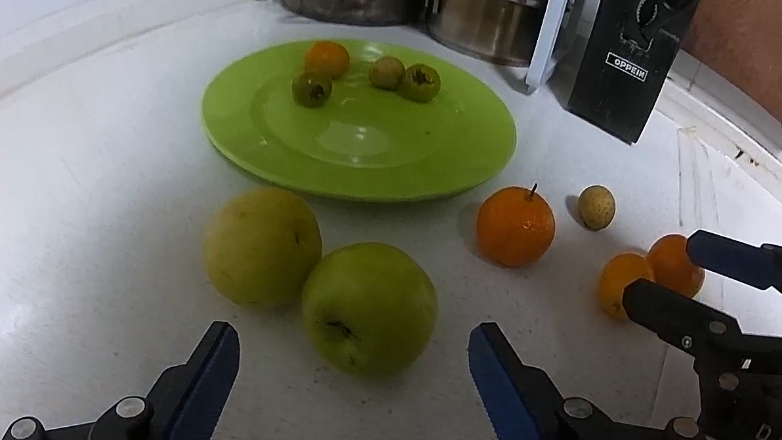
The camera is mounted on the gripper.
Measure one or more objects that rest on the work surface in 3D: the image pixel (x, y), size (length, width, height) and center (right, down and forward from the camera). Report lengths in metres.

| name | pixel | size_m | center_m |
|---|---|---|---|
| green apple | [368, 308] | [0.043, 0.036, 0.045] | [-0.008, 0.038, 0.143] |

